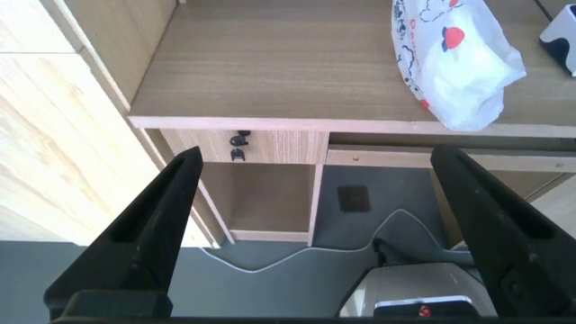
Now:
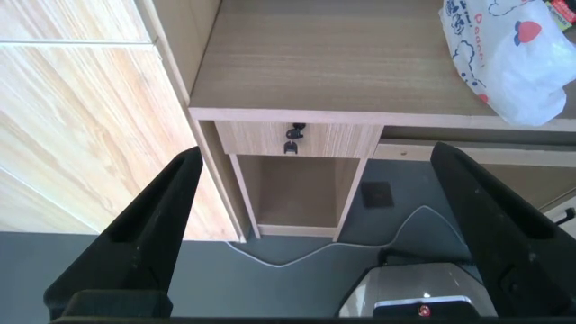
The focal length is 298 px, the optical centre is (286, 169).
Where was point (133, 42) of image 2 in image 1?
[57, 52]
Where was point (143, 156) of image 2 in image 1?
[94, 164]
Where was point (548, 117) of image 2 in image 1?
[485, 122]
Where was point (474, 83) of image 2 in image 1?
[416, 88]
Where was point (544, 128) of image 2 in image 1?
[485, 133]
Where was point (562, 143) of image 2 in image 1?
[512, 147]
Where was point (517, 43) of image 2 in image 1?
[445, 49]
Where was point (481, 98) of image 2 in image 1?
[423, 103]
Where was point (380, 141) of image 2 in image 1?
[329, 147]
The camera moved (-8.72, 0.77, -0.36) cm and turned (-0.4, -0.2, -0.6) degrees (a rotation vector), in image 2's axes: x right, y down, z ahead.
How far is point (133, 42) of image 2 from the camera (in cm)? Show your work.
Match in image 1: (57, 52)
Lens distortion: small
Corrected for the turn = (57, 52) rotated by (0.4, 0.2, 0.6) degrees = (59, 48)
Parallax in x = 59 - 133 = -74 px
Pixels from centre = 59 - 286 = -227 px
Depth = (focal length × move right - pixels from centre × move ahead) / parallax = (298 × (-8.72) - (-227) × (-0.36)) / (-74) = (-2598.56 - 81.72) / (-74) = -2680.28 / (-74) = 36.2 cm
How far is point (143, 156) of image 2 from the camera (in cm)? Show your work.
Match in image 1: (94, 164)
Lens distortion: small
Corrected for the turn = (94, 164) rotated by (0.4, 0.2, 0.6) degrees = (96, 160)
Parallax in x = 96 - 143 = -47 px
Pixels from centre = 96 - 286 = -190 px
Depth = (focal length × move right - pixels from centre × move ahead) / parallax = (298 × (-8.72) - (-190) × (-0.36)) / (-47) = (-2598.56 - 68.4) / (-47) = -2666.96 / (-47) = 56.7 cm
